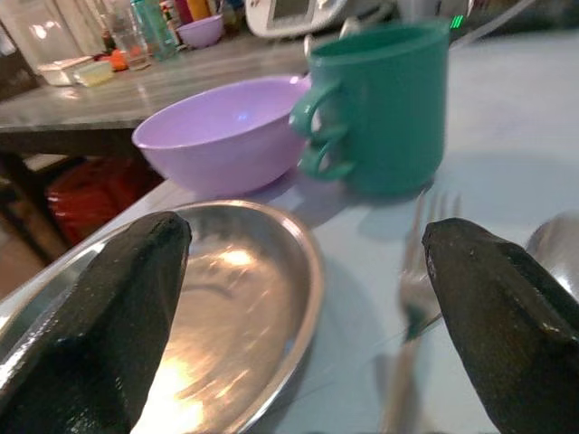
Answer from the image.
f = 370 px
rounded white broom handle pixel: not found
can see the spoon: 1
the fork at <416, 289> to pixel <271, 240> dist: 0.077 meters
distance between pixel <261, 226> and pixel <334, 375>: 0.087 meters
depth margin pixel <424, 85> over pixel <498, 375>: 0.117 meters
